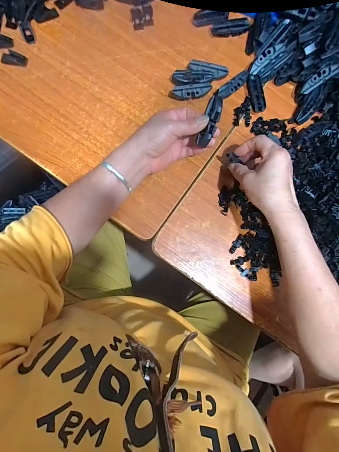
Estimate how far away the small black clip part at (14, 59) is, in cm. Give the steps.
Opposite edges: (1, 56), (28, 61)
Real size ≈ 4.6 cm
Size in the image = √((28 − 1)² + (61 − 56)²) = 27 px
Focal length ≈ 240 px
Distance = focal length × real size ÷ size in the image = 240 × 4.6 ÷ 27 = 40.9 cm
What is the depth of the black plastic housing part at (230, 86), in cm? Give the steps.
Opposite edges: (217, 95), (248, 71)
Real size ≈ 6.9 cm
Size in the image = √((248 − 217)² + (95 − 71)²) = 39 px
Distance = focal length × real size ÷ size in the image = 240 × 6.9 ÷ 39 = 42.5 cm
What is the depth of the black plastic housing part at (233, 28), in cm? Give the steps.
Opposite edges: (211, 32), (250, 24)
Real size ≈ 7.6 cm
Size in the image = √((250 − 211)² + (32 − 24)²) = 40 px
Distance = focal length × real size ÷ size in the image = 240 × 7.6 ÷ 40 = 45.6 cm
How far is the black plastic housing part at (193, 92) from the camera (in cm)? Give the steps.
Opposite edges: (169, 93), (211, 89)
Real size ≈ 7.3 cm
Size in the image = √((211 − 169)² + (93 − 89)²) = 42 px
Distance = focal length × real size ÷ size in the image = 240 × 7.3 ÷ 42 = 41.7 cm
